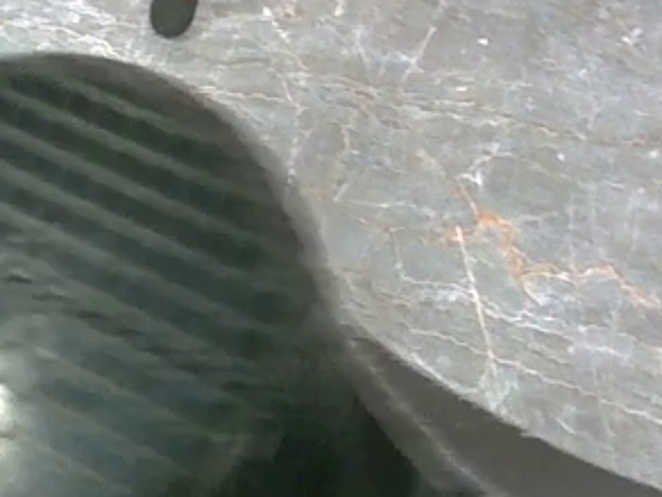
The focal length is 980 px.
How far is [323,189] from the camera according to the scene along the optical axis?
1.367ft

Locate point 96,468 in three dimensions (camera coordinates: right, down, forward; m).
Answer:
(-0.019, 0.018, 0.080)

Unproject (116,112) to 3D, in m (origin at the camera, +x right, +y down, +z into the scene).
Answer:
(-0.020, -0.012, 0.087)

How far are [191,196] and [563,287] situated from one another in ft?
1.137

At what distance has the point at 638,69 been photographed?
0.462 meters

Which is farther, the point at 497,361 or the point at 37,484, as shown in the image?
the point at 497,361

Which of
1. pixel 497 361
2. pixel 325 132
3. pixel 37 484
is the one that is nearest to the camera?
pixel 37 484

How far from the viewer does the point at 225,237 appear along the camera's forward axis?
0.087 metres

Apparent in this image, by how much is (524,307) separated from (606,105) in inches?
4.08

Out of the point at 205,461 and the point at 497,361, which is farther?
the point at 497,361

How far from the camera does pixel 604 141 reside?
446 millimetres

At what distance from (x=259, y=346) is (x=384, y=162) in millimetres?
344

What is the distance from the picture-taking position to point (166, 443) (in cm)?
8.2

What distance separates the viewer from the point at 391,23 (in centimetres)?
45.3

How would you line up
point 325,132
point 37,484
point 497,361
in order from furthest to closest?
point 325,132 > point 497,361 > point 37,484

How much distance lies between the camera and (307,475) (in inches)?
3.60

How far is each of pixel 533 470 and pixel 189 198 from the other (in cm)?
3.7

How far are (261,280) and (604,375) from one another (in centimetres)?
33.9

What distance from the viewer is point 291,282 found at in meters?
0.089

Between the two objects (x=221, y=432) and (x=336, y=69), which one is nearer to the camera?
(x=221, y=432)

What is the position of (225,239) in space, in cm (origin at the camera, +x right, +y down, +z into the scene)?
(-1.0, -0.1, 8.7)

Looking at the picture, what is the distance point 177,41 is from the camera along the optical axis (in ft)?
1.419
